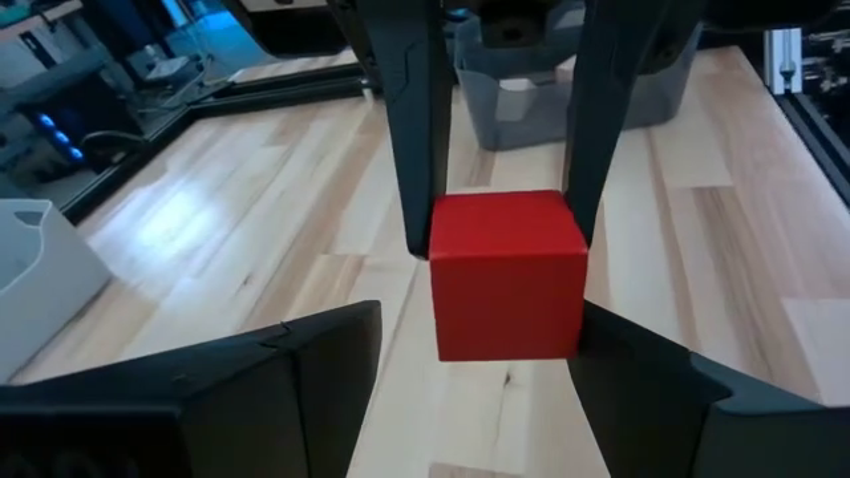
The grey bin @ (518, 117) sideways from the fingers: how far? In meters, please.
0.07 right
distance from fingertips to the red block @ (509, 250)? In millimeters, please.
29
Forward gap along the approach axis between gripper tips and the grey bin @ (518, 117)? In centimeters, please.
30
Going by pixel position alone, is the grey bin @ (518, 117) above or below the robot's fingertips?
above
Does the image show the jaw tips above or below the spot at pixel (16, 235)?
below
